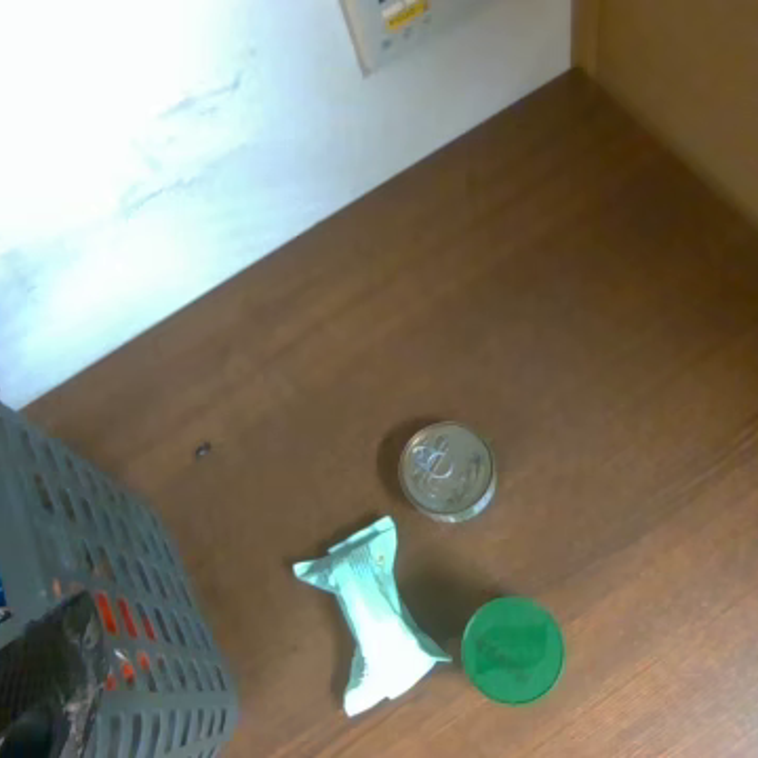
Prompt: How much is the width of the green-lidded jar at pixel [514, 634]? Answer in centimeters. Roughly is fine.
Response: The estimated width of the green-lidded jar at pixel [514, 634] is 6 cm.

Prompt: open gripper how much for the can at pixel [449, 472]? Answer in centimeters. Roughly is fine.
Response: A gripper closing on the can at pixel [449, 472] needs an opening of about 8 cm.

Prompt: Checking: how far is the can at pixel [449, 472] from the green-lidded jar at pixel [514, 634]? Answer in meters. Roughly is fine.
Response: distance from the can at pixel [449, 472] to the green-lidded jar at pixel [514, 634] is roughly 0.14 m

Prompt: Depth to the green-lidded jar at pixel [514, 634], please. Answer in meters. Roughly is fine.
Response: The green-lidded jar at pixel [514, 634] appears at a camera distance of 0.44 m.

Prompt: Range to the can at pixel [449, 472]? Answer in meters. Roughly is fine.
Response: In camera coordinates, the can at pixel [449, 472] has a depth of 0.54 m.

